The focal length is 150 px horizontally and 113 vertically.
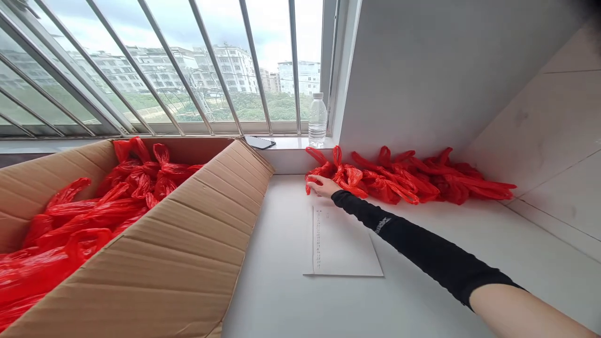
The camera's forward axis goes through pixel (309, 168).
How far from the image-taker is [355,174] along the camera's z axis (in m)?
0.481

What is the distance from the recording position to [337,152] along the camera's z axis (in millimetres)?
555

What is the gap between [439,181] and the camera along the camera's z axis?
540 millimetres

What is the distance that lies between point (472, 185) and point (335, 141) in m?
0.474

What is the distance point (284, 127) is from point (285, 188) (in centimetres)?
41.8

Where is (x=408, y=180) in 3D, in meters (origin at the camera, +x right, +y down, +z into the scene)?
(0.312, 0.050, 0.467)

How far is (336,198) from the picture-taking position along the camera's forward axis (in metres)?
0.363

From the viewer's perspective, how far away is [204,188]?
0.914 ft

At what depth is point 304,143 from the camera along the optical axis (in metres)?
0.723

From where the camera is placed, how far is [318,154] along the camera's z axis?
0.553 m

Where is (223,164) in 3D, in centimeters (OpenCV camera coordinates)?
(-20.7, -1.4, 35.3)

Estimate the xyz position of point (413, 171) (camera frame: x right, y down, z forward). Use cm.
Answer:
(40.5, 1.3, 58.1)

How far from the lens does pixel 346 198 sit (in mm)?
344

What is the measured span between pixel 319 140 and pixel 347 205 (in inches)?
13.47

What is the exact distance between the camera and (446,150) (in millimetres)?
598

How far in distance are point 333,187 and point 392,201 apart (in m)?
0.234
